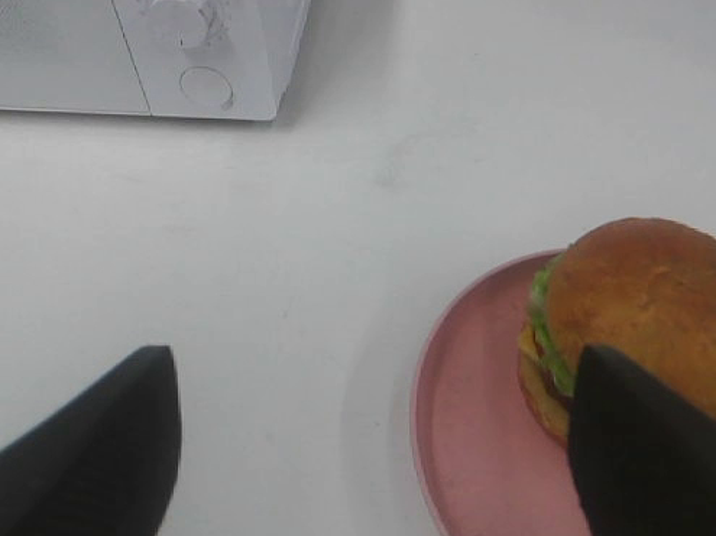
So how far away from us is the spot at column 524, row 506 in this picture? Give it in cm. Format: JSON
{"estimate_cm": 35.7}
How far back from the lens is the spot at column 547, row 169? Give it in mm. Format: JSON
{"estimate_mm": 499}
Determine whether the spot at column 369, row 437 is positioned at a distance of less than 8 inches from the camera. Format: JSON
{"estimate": false}
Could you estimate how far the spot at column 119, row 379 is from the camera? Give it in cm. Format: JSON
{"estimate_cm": 10.3}
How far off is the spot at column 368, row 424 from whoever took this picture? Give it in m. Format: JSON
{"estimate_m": 0.390}
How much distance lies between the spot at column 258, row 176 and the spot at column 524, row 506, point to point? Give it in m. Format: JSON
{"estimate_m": 0.276}
